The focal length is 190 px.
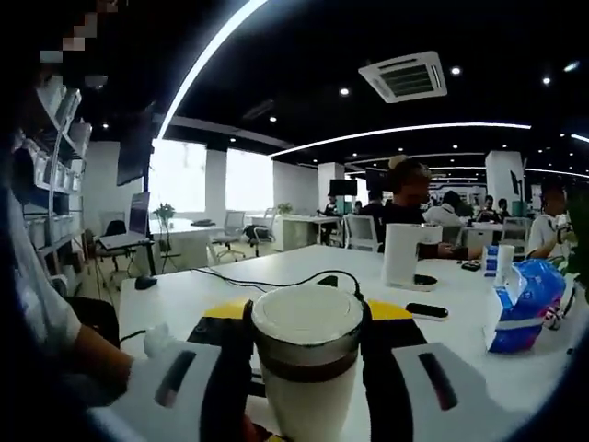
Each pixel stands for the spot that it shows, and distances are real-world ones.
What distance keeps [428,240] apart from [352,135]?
4301mm

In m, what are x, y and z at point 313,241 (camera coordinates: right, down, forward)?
(0.205, 0.617, 4.400)

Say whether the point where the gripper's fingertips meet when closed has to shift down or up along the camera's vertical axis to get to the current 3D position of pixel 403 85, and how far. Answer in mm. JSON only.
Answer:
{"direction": "up", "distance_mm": 1742}

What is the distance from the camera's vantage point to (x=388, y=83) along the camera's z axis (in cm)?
191.9

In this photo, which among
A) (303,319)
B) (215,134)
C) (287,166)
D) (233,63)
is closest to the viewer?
(303,319)

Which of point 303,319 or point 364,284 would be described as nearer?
point 303,319

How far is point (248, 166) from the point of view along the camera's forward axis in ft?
18.084

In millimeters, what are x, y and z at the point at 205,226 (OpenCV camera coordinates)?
(-1360, 158, 2431)

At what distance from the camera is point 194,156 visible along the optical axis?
4.264m

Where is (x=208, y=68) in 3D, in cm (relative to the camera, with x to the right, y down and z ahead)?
(-142.1, -216.3, 200.1)

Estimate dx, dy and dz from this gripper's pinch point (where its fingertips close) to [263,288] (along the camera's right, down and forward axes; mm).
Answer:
(-147, 192, 478)

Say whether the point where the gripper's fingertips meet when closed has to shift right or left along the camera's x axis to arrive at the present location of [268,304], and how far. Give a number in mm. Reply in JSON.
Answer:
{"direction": "left", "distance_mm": 30}

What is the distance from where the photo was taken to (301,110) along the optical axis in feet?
11.630

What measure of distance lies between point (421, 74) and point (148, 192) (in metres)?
2.802

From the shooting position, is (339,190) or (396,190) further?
(339,190)

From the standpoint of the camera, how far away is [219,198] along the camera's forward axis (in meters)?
4.820

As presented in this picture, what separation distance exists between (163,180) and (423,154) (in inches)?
272.82

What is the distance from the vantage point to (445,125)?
9.129 feet

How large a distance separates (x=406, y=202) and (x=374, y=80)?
188.8cm

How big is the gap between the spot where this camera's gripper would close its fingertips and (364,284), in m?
0.562

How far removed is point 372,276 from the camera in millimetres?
690

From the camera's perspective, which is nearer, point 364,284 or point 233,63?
point 364,284

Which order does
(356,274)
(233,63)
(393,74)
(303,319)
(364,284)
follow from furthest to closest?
(233,63)
(393,74)
(356,274)
(364,284)
(303,319)

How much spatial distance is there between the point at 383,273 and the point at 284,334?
658mm

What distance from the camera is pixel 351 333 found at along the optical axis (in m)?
0.074

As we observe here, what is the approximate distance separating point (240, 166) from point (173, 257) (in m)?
3.623

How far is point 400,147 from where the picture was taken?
16.121 feet
